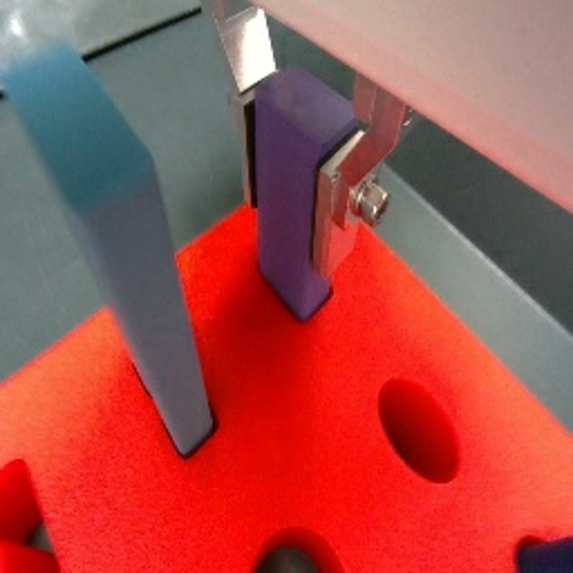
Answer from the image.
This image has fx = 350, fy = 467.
<question>From the camera, how far is the surface at (500, 278)?</question>
<answer>about 24.5 cm</answer>
<question>dist the surface at (164, 54) to the surface at (540, 310)?</question>
<answer>about 36.3 cm</answer>
<question>Estimate the distance between the camera and the surface at (88, 480).</question>
<answer>about 12.9 cm</answer>
<question>Which is the more distant of the surface at (164, 54) and the surface at (506, 428)?</question>
<answer>the surface at (164, 54)</answer>
<question>I'm wondering how far the surface at (404, 231) is from the surface at (88, 480).</question>
<answer>about 22.6 cm</answer>
<question>At what distance from the camera does the surface at (314, 166) appear?</question>
<answer>about 12.6 cm</answer>
<question>If you stretched a string from the surface at (314, 166) straight to the surface at (500, 278), how long would it be?</question>
<answer>about 18.9 cm</answer>
<question>Distance of the surface at (540, 310) from the lens?</question>
<answer>about 23.5 cm</answer>
